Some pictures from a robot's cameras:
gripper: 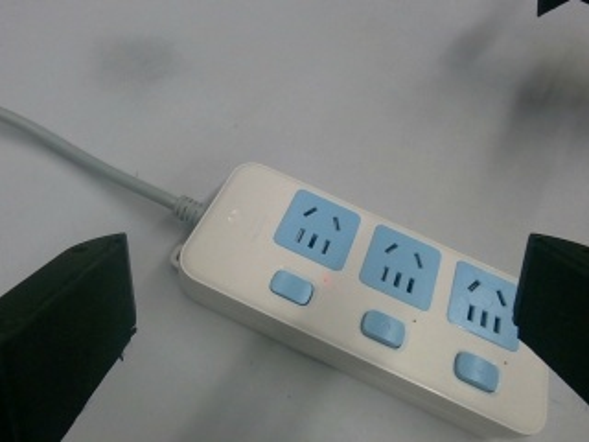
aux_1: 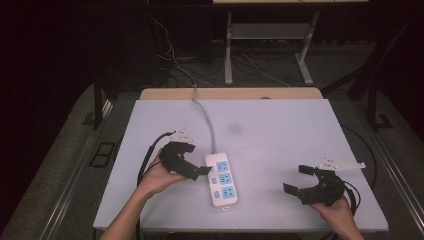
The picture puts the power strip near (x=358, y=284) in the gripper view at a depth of 6.9 in.
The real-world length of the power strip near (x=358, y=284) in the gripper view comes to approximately 6.4 in.
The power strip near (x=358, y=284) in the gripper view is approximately 2.8 in in width.
